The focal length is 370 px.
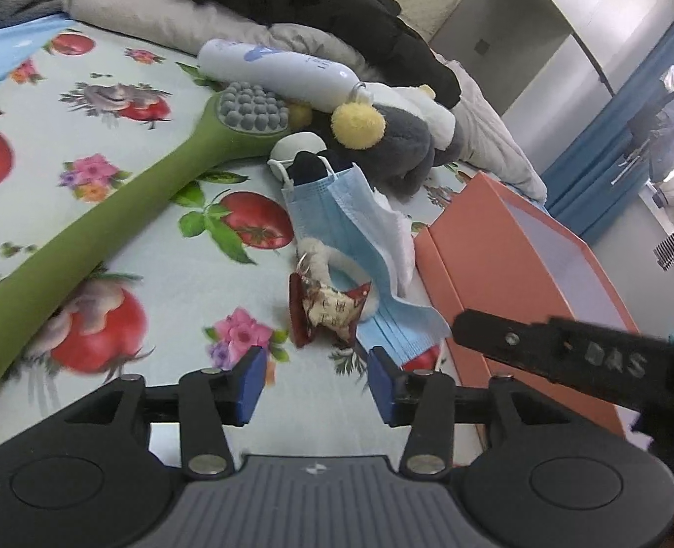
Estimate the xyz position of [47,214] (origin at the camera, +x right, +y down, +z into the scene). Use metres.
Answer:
(-0.202, -0.041, 0.197)

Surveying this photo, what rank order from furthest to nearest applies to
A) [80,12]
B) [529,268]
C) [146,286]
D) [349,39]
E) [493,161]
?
[493,161] > [349,39] > [80,12] > [529,268] > [146,286]

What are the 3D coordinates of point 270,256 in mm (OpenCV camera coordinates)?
(-53, -14, 296)

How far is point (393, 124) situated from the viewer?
14.55 inches

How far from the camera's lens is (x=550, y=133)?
6.567ft

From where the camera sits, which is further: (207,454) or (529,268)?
(529,268)

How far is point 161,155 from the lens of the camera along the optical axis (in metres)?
0.30

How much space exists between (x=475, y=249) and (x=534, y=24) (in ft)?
7.11

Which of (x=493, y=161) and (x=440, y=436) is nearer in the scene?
(x=440, y=436)

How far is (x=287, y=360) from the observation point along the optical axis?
0.24 metres

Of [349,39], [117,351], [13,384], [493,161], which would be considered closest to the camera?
[13,384]

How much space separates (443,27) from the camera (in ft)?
5.70

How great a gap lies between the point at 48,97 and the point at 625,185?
8.774ft

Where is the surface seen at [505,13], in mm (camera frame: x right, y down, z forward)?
(1065, -1589, 1672)

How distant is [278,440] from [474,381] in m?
0.19

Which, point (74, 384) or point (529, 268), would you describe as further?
point (529, 268)

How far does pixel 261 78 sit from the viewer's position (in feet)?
1.22

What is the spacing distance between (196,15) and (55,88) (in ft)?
0.98

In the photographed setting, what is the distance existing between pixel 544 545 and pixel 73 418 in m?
0.10

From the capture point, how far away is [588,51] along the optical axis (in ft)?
4.79

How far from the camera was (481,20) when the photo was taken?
5.665 feet

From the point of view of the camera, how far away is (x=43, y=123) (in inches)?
9.09

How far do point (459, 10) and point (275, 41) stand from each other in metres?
1.84
